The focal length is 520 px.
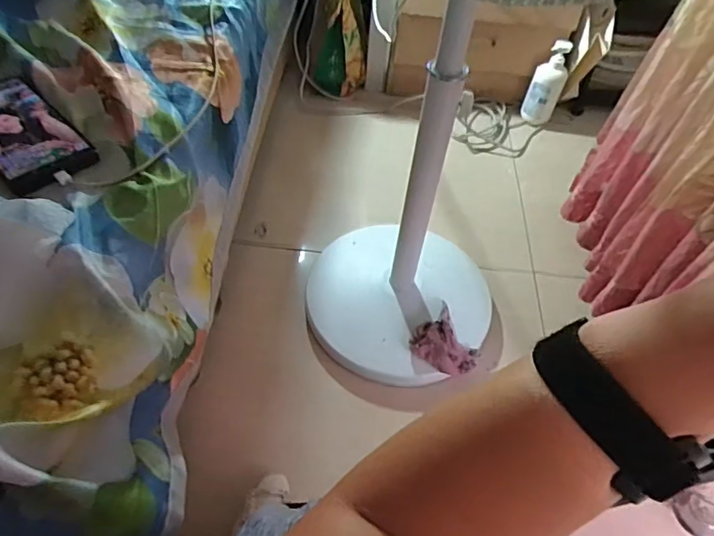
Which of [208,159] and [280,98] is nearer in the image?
[208,159]

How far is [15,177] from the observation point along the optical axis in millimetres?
435

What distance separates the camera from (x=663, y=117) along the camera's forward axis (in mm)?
827

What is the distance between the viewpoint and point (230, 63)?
61.1cm

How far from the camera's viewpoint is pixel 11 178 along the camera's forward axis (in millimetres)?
432

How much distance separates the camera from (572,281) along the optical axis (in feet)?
3.333

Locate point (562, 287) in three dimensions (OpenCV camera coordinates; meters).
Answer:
(0.389, 0.036, 1.008)

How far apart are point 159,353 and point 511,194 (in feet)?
3.095

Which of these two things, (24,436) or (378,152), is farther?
(378,152)

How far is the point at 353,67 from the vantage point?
130.0 centimetres

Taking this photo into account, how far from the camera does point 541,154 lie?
1278 mm

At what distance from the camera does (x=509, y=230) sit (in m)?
1.092

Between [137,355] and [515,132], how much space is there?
1.179 metres

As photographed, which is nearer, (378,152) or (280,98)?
(280,98)

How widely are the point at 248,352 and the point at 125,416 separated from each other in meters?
0.456

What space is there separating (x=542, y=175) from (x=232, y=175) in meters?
0.827

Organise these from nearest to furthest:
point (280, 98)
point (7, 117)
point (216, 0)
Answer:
1. point (7, 117)
2. point (216, 0)
3. point (280, 98)

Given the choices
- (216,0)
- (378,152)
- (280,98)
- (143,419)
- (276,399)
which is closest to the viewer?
(143,419)

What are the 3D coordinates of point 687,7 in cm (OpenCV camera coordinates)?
(47.0, -37.0, 76.2)

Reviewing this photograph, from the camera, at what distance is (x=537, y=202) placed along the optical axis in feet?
3.793

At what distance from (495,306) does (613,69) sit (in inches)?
29.92

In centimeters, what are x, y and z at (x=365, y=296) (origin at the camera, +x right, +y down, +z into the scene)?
(1.4, 4.7, 88.8)

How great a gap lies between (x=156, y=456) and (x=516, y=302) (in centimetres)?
73.2
